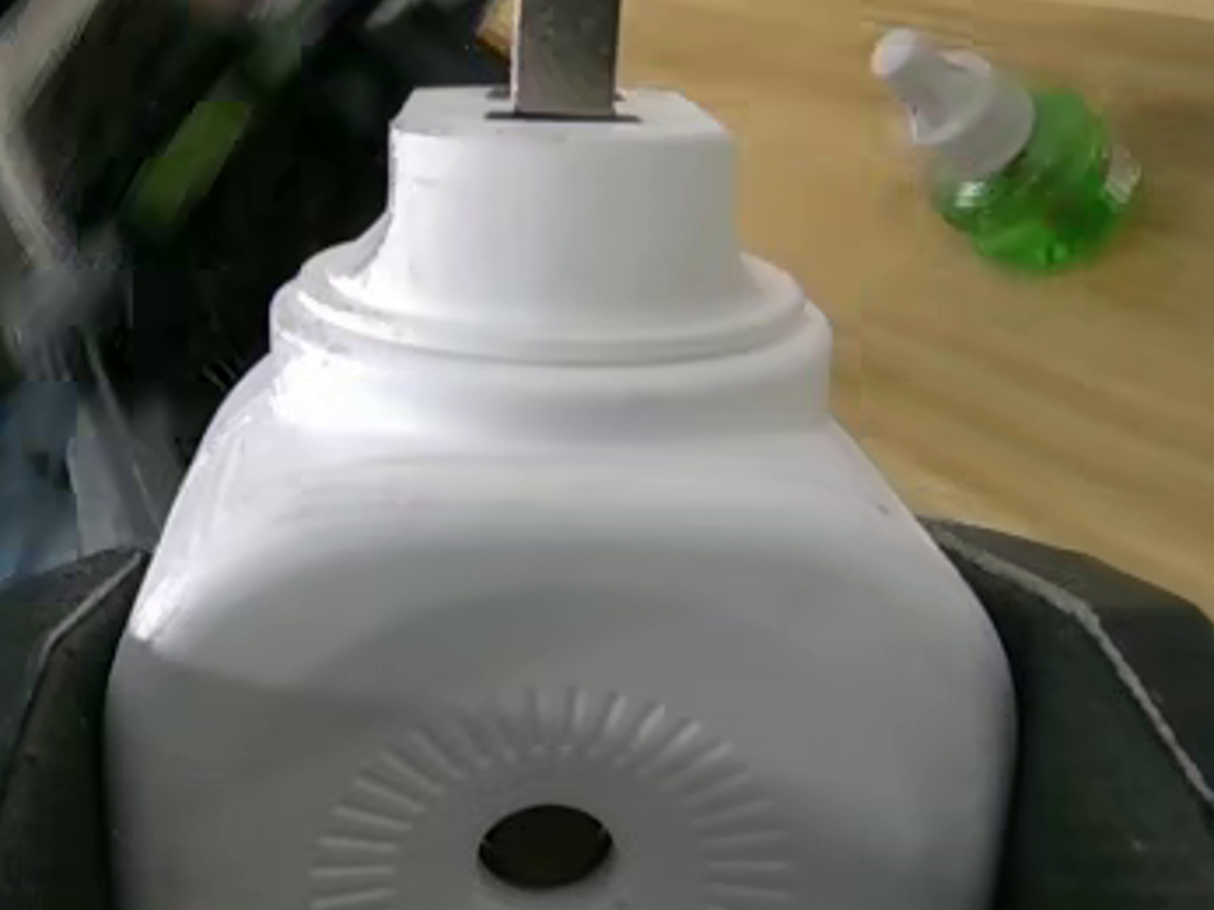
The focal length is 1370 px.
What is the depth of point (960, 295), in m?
0.39
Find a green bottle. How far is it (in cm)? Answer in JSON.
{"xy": [1030, 176], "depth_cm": 34.4}
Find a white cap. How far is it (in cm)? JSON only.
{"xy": [967, 113], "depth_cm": 33.3}
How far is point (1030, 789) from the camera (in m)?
0.08
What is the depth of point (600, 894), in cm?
8.4
